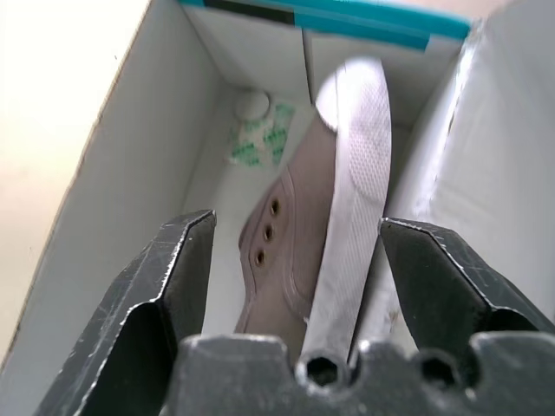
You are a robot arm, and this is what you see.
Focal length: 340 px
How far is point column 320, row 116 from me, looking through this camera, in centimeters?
Depth: 13.7 centimeters.
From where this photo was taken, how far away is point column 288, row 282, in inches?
Maybe 5.4 inches.
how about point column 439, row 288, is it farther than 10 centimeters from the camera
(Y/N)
N
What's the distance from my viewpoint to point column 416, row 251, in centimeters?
Estimated at 8.4 centimeters.
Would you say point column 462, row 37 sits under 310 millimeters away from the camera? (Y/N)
Y
